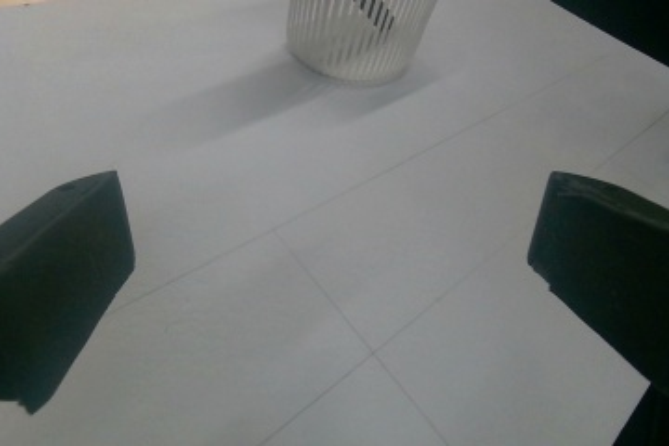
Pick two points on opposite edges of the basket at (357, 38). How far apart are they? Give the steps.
True size ≈ 11.4 cm
Edge pixels: (287, 41), (419, 41)
Size in the image = 419 − 287 = 132 px
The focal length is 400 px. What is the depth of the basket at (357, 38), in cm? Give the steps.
Distance from the camera = focal length × true size ÷ size in the image = 400 × 11.4 ÷ 132 = 34.5 cm
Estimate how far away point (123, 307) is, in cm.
20.5
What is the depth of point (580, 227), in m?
0.07
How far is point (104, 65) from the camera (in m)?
0.31
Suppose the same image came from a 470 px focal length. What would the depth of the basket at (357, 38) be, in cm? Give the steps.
Distance from the camera = focal length × true size ÷ size in the image = 470 × 11.4 ÷ 132 = 40.6 cm
